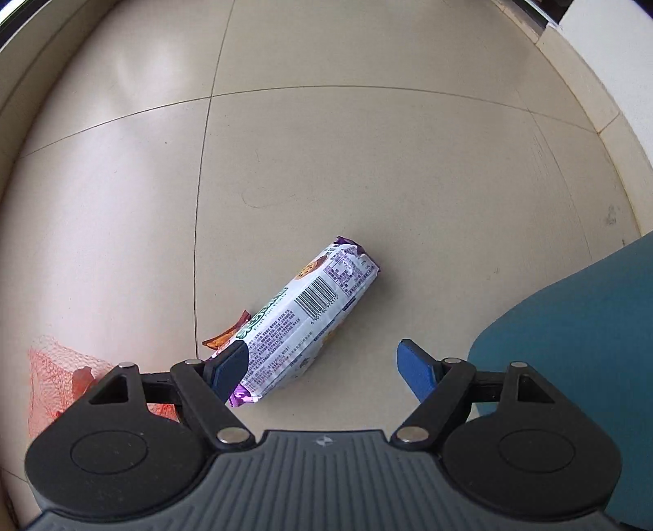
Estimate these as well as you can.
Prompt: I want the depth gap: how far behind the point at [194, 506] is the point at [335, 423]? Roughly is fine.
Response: ~242mm

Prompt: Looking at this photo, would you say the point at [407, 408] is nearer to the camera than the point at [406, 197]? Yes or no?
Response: Yes

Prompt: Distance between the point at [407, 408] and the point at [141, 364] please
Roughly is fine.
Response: ~290mm

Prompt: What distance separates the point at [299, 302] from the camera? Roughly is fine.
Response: ~250mm

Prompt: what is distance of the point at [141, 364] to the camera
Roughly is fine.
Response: ~276mm

